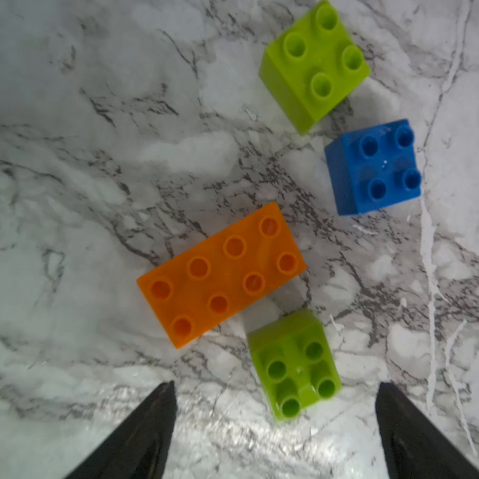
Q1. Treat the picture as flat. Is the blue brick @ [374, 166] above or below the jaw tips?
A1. above

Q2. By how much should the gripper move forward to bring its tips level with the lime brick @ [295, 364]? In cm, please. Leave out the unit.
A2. 1.4

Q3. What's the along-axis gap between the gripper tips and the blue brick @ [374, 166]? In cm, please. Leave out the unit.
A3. 5.0

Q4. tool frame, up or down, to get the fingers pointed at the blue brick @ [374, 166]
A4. up

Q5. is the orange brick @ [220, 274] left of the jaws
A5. yes

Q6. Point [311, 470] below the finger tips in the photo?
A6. yes

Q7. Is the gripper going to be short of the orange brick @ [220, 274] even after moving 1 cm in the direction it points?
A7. yes

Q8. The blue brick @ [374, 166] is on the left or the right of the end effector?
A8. right

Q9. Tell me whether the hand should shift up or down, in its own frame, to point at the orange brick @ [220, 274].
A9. up

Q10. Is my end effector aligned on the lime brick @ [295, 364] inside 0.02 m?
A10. yes

